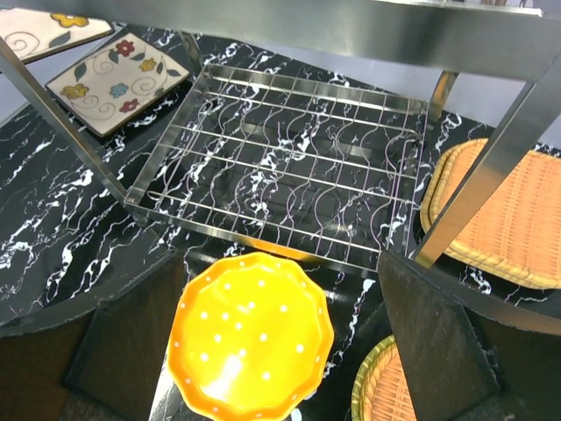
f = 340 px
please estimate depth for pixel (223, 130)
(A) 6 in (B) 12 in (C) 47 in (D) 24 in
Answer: D
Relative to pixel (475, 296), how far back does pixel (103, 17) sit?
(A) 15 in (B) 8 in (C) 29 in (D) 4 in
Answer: D
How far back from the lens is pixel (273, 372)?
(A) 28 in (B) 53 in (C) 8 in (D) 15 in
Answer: D
